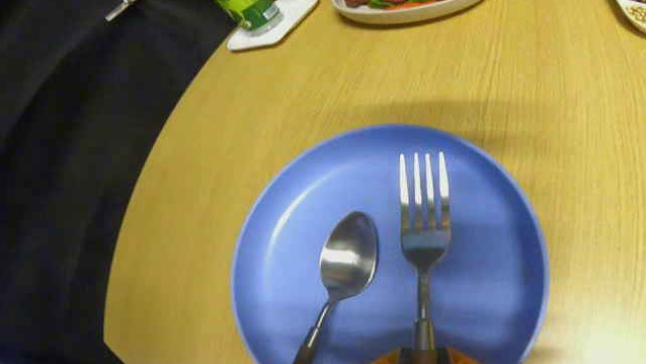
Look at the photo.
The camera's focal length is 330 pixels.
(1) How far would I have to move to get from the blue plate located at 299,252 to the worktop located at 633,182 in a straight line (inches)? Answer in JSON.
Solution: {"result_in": 9.4}
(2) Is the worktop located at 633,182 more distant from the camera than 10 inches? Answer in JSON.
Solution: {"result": false}
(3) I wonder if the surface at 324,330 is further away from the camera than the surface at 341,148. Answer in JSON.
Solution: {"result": false}
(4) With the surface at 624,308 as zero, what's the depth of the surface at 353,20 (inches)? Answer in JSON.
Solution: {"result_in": 10.2}
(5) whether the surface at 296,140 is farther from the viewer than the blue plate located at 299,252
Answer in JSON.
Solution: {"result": true}
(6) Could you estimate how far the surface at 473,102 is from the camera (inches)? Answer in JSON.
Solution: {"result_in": 9.1}
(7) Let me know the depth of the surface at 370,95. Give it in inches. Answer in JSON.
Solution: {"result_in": 11.3}
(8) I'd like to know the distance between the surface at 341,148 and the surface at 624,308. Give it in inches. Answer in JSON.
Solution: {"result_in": 8.9}
